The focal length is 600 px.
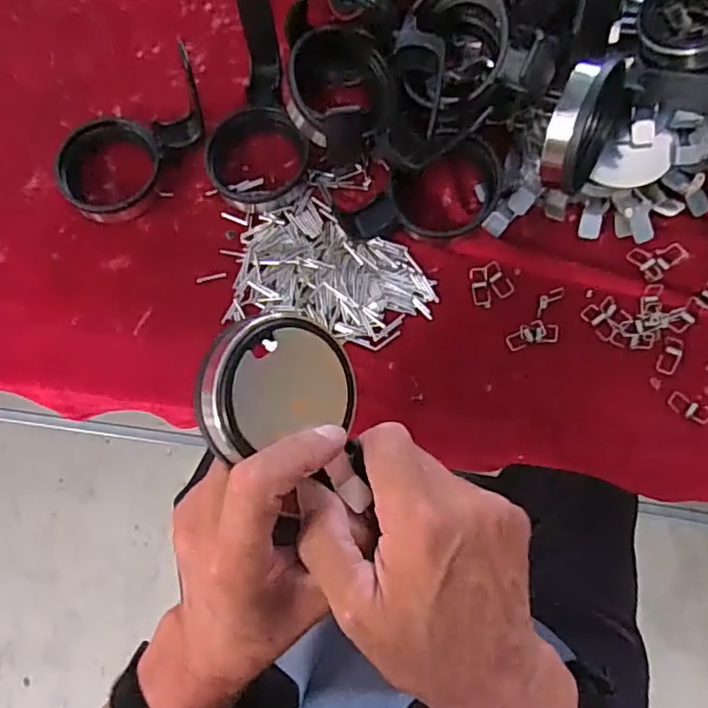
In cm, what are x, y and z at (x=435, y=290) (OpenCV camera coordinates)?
(5.3, -4.1, 40.3)

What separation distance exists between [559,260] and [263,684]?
12.49 inches

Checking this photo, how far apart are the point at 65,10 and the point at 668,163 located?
0.441 meters

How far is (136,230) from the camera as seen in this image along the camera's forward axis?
1.374 ft

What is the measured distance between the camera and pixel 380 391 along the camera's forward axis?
1.268ft

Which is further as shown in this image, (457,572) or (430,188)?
(430,188)

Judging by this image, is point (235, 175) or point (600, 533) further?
point (600, 533)

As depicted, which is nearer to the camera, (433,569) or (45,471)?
(433,569)

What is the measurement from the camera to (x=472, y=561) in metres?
0.246

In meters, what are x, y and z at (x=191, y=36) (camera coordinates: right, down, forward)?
(-0.120, -0.232, 0.451)

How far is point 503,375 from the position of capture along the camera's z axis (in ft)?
1.276

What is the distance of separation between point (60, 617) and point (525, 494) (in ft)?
2.890

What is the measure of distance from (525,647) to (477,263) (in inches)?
9.40

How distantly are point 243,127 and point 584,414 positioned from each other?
0.985 feet

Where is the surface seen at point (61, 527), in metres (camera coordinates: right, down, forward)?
(-0.532, 0.316, 1.041)

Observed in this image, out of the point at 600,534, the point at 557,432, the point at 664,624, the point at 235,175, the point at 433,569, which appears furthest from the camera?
the point at 664,624

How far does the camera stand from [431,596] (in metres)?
0.235

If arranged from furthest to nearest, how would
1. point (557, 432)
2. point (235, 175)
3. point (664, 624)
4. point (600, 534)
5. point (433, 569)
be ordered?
point (664, 624) > point (600, 534) > point (235, 175) > point (557, 432) > point (433, 569)

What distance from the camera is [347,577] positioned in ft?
0.808

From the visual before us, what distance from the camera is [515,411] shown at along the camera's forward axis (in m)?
0.385

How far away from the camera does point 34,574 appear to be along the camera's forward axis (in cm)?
102.1

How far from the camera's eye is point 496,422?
0.384 meters

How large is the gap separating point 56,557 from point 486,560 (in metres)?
1.024
